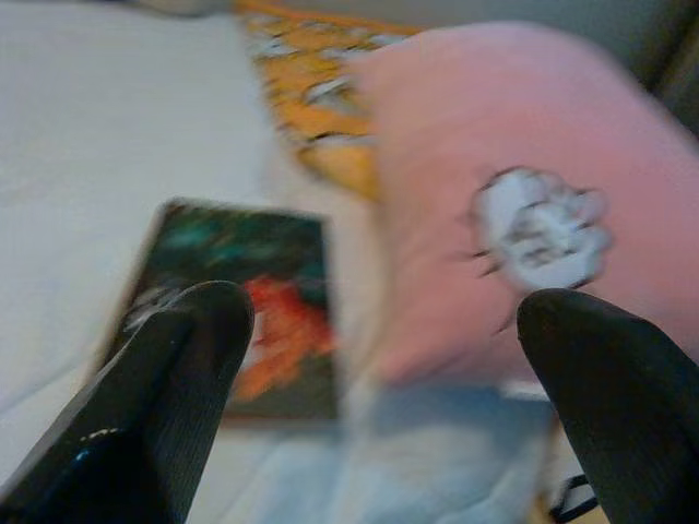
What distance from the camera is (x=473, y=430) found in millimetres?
289

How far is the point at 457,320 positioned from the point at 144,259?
0.228 m

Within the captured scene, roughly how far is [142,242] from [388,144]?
0.214 meters

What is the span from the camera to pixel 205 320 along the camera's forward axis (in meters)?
0.078

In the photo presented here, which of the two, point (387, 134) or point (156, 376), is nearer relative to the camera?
point (156, 376)

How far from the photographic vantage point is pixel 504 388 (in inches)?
9.65

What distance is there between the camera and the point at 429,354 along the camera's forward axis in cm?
24.0

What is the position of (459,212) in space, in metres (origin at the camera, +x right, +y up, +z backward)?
(0.063, 0.030, -0.270)

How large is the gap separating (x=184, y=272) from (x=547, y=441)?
276mm

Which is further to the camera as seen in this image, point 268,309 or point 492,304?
point 268,309

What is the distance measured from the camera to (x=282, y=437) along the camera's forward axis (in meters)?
0.255

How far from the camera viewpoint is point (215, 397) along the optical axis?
0.271 ft

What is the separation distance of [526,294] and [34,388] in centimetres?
27.3

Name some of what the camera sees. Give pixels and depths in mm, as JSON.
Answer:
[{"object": "book", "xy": [286, 328], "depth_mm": 298}]

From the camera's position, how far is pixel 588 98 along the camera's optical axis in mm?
313

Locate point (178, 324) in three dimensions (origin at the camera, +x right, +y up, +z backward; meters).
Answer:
(-0.029, -0.010, -0.073)

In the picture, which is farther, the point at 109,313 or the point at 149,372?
the point at 109,313

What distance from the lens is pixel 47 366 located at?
9.89 inches
